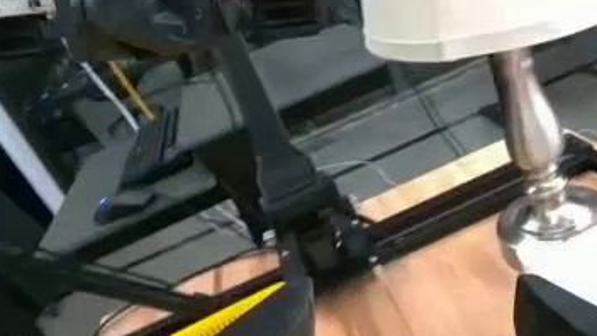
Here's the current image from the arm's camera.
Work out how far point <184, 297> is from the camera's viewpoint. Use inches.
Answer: 27.8 in or so.
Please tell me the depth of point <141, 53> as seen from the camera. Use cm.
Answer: The camera is 28.4 cm from point <141, 53>.
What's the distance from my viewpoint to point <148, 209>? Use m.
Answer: Roughly 1.055 m.
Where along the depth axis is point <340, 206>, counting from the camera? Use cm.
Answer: Estimated at 69.8 cm.
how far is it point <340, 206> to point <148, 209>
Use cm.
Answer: About 48.5 cm, straight-line.
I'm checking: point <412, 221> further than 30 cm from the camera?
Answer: Yes.
